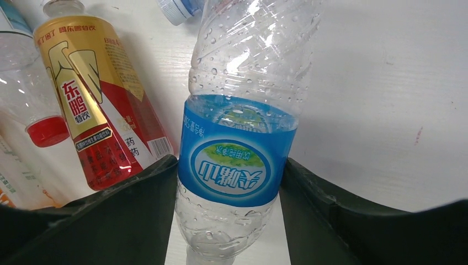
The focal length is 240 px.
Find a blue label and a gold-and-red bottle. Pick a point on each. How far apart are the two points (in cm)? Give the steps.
Blue label: pixel (233, 152), depth ~ 10.4 cm
Gold-and-red bottle: pixel (121, 141), depth ~ 18.2 cm
Gap across the image ~ 8.6 cm
Depth gap = 18.2 - 10.4 = 7.8 cm
Distance = sqrt(gap across the image**2 + depth gap**2) = sqrt(8.6**2 + 7.8**2) = 11.6 cm
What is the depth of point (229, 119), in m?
0.10
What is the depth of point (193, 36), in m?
0.23
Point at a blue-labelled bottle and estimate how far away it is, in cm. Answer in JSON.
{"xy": [249, 77], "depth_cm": 10.7}
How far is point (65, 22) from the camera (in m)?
0.18
